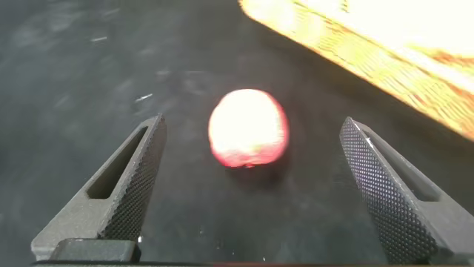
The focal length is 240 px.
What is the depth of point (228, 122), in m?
0.197
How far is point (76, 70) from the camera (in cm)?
28.6
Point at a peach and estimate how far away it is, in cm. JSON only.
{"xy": [247, 127], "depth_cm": 19.2}
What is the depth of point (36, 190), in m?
0.274
